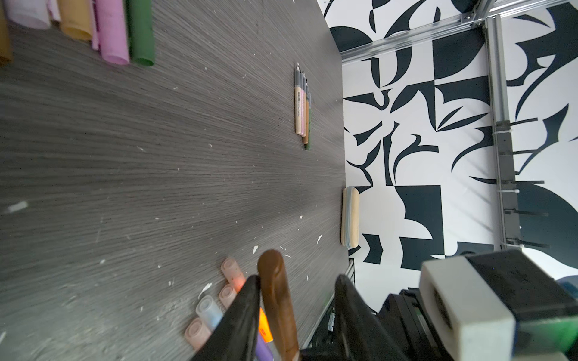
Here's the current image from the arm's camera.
Q1. How far is the spot at pixel (284, 244) from the spot at pixel (78, 329), in centimetres?
A1. roughly 23.4cm

Q2. How far is the spot at pixel (337, 229) from me, looking through this camera, in centimetres?
A2. roughly 60.6cm

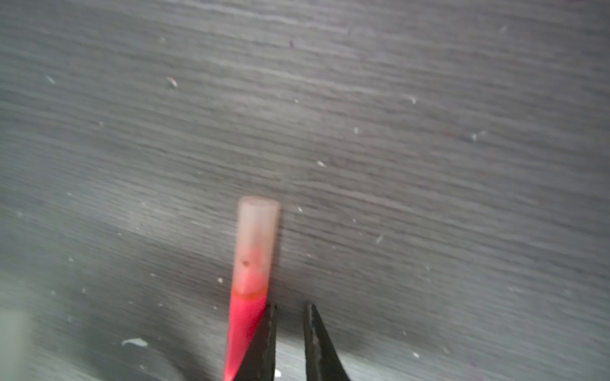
Q3. How far is the spot at pixel (445, 227) from the spot at pixel (292, 210), in centimetres?
A3. roughly 5.9cm

Q4. How far is the spot at pixel (292, 210) from me, looking through this camera, in centimetres?
A4. roughly 9.0cm

